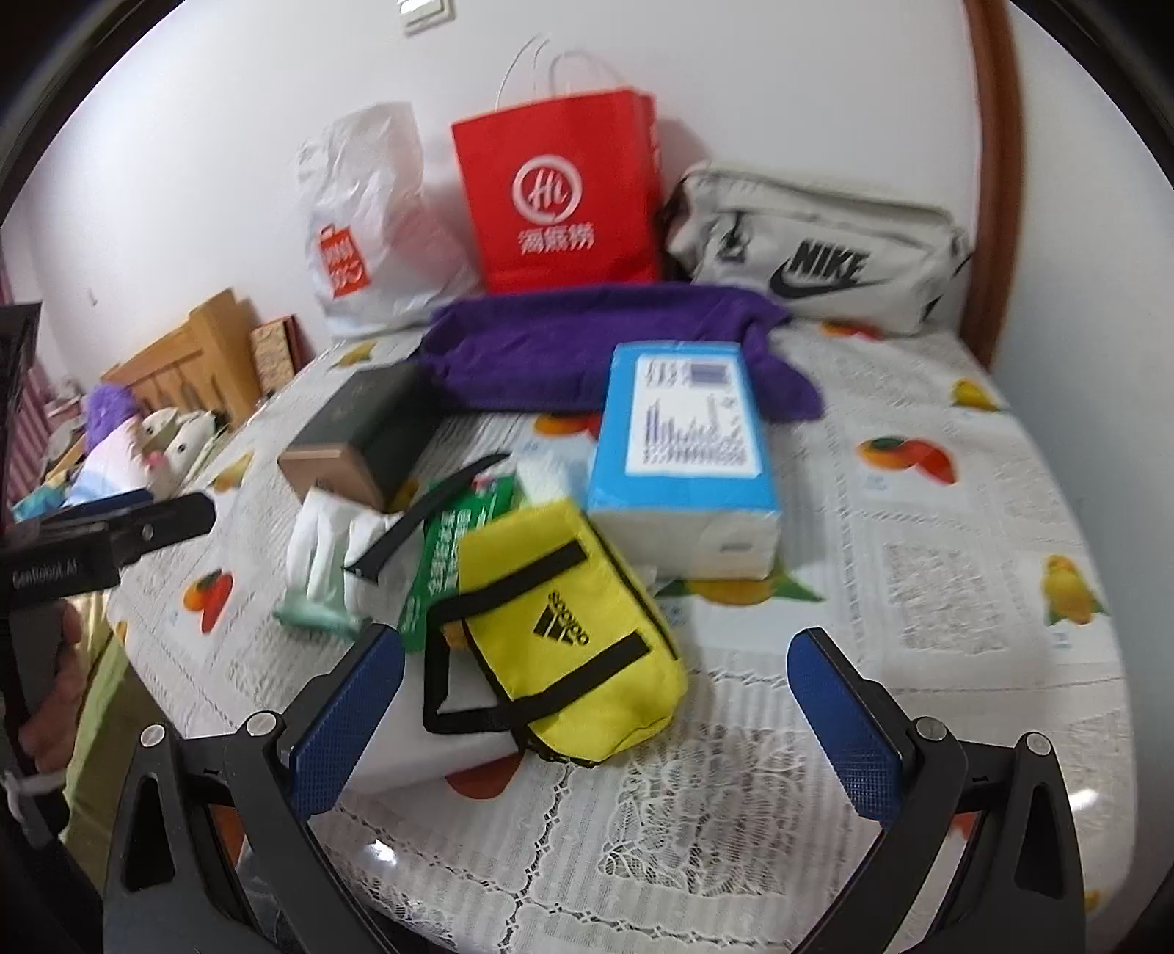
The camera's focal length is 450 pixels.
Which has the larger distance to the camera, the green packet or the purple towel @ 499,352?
Probably the purple towel.
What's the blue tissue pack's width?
That'd be about 86 mm.
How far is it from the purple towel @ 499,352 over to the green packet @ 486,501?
Best guess: 254 mm.
